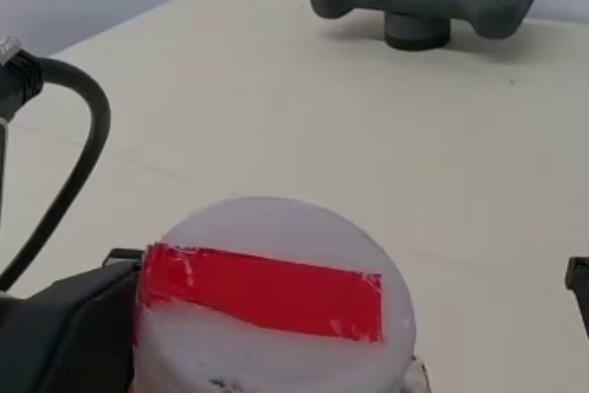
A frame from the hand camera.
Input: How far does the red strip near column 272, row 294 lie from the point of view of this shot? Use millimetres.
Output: 90 millimetres.
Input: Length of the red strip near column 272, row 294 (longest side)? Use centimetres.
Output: 3.3 centimetres.
